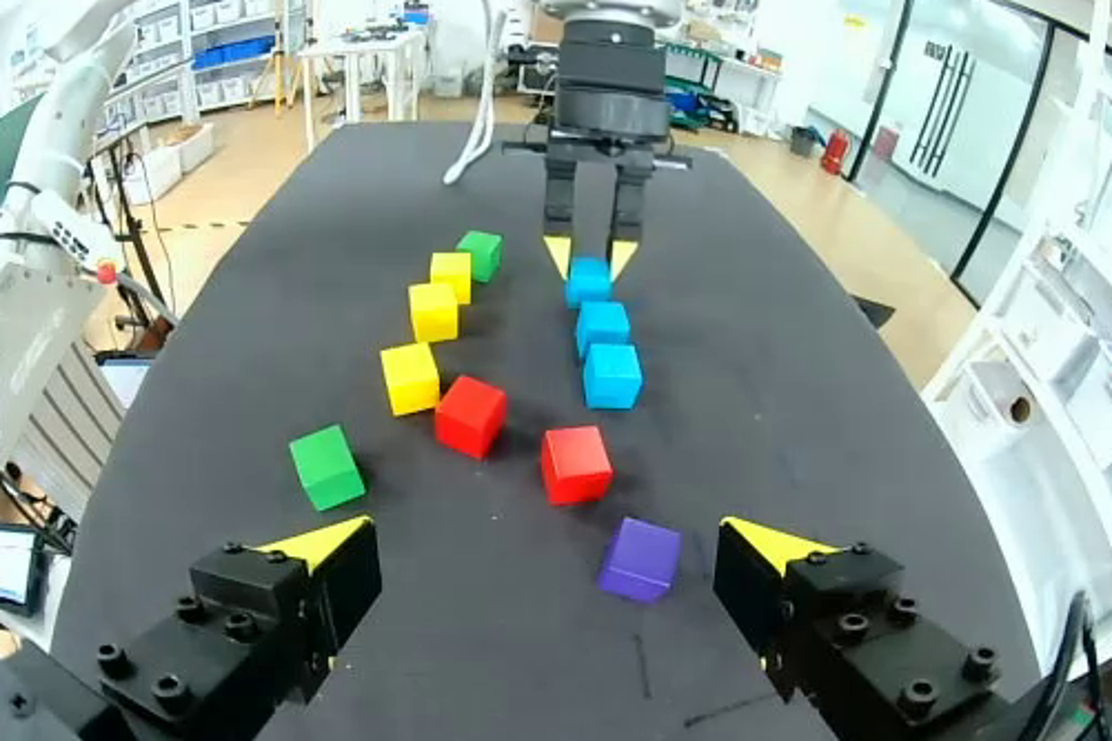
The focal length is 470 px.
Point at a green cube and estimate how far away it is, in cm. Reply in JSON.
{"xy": [331, 478], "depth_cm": 20.6}
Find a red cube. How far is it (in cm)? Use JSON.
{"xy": [578, 471], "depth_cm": 23.2}
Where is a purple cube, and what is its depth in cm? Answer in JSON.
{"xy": [642, 564], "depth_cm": 19.8}
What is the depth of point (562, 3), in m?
0.229
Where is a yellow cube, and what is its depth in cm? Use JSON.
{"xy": [409, 367], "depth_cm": 26.5}
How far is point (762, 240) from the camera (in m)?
0.532
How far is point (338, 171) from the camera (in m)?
0.519
